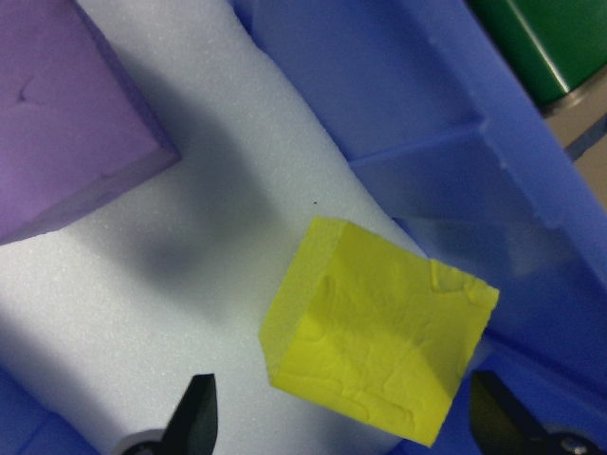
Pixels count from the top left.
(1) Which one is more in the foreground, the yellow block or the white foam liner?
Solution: The yellow block.
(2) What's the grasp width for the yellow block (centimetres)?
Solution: 8.0 cm.
